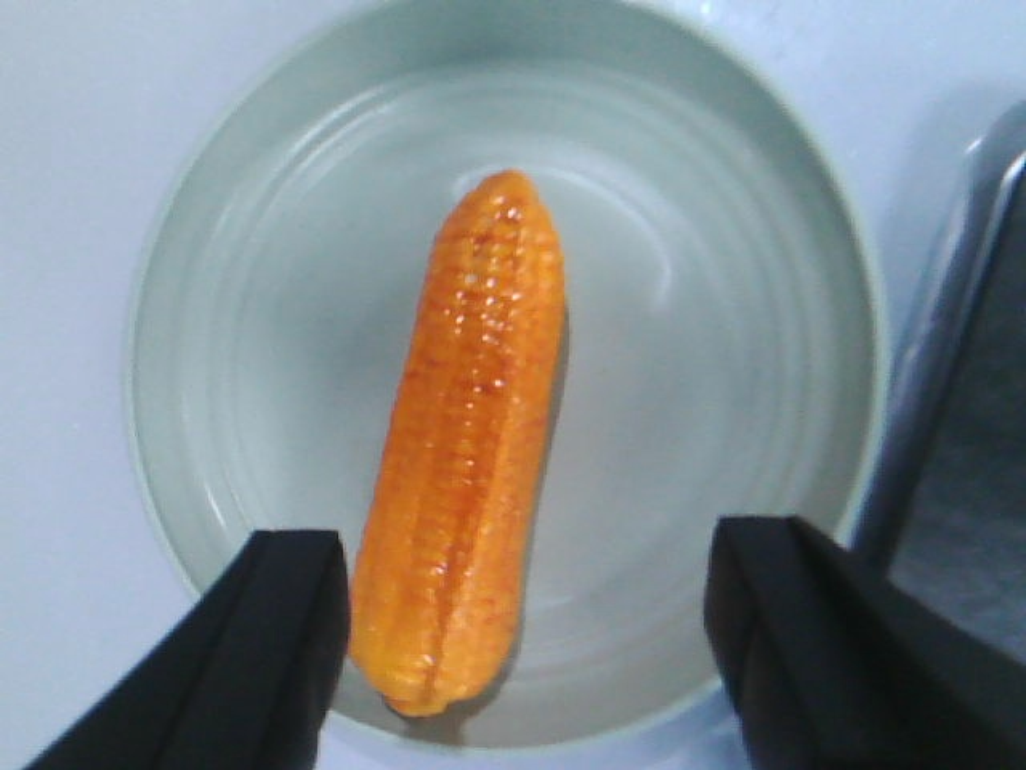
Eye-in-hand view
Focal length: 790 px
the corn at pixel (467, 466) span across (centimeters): 4
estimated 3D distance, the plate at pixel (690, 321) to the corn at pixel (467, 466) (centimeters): 8
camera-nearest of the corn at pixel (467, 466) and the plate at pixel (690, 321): corn
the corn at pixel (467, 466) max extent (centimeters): 14
